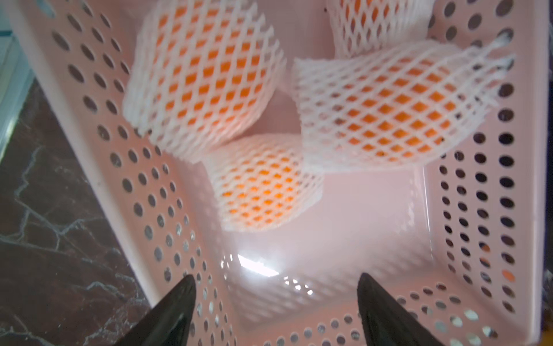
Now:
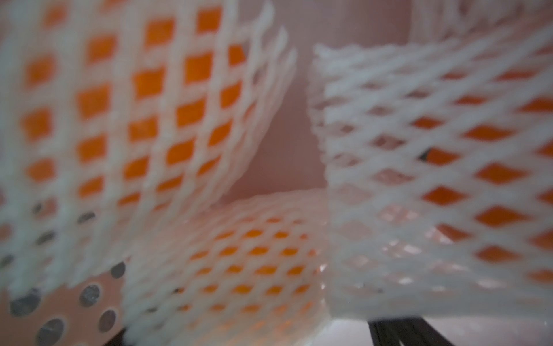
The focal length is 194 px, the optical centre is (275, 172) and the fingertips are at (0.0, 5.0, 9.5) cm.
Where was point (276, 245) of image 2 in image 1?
[279, 155]
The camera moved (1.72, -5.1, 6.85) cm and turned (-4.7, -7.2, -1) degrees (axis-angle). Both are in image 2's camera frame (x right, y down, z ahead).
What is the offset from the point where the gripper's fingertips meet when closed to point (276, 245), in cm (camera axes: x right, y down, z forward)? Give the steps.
In image 1: (279, 155)
Lens distortion: small
Corrected for the turn = (279, 155) rotated by (4.7, 7.2, 1) degrees = (304, 139)
Shift in y = 139 - 245 = -106 px
Pixels from centre = 139 - 172 = -33 px
Depth = (focal length × move down - pixels from centre × move ahead) / shift = (194 × (-5.1) - (-33) × 6.85) / (-106) = (-989.4 - (-226.05)) / (-106) = -763.35 / (-106) = 7.2 cm
Right of the camera ≈ 0.0 cm
Down from the camera ≈ 2.5 cm
From the fingertips = (right, down, depth) - fingertips = (0.0, 2.5, 7.2) - (0.0, 5.0, 9.5) = (0.0, -2.5, -2.3) cm
Between the fingers? no
